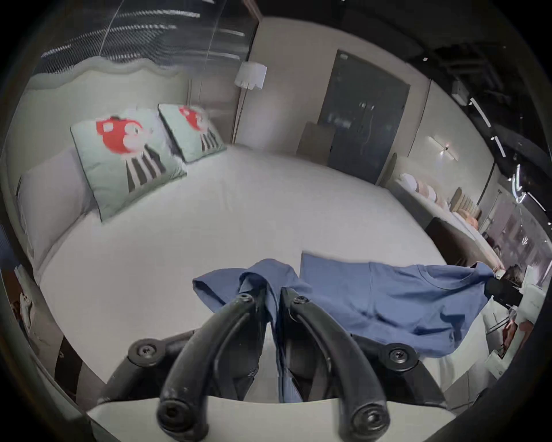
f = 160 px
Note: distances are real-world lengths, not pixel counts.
[request] how far between the spot at pixel x=143, y=135 and the spot at pixel x=175, y=255
Reply in plain English.
[reply] roughly 50.0 centimetres
[request] Roughly how far is the spot at pixel x=212, y=155 from the spot at pixel x=161, y=201 in the actual scene? Reply in plain English.
[reply] roughly 58.8 centimetres
[request] distance camera the spot at pixel x=161, y=201
Reply in plain English.
[reply] Its depth is about 46.5 centimetres.
[request] The spot at pixel x=212, y=155 and the spot at pixel x=143, y=135: which one is nearer to the camera? Reply in plain English.
[reply] The spot at pixel x=143, y=135 is the nearer one.
[request] what's the real distance the spot at pixel x=339, y=276 to the spot at pixel x=253, y=100
Reply in plain English.
[reply] ~288.1 centimetres
[request] Is it the case that the spot at pixel x=253, y=100 is closer to the camera than the spot at pixel x=339, y=276?
[reply] Nope
